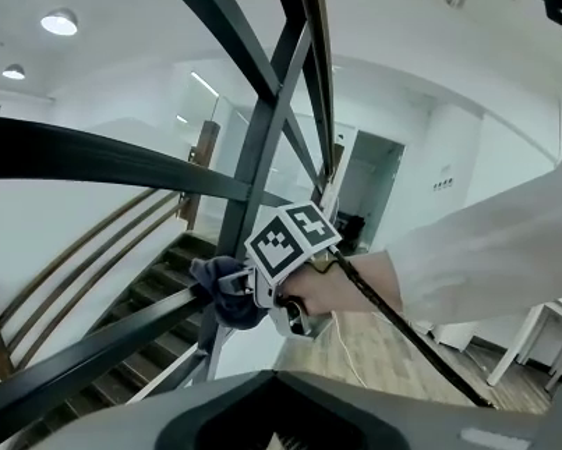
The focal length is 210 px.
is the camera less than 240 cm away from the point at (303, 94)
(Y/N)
N

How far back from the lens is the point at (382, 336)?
124.0 cm

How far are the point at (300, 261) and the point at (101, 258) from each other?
186.6 cm

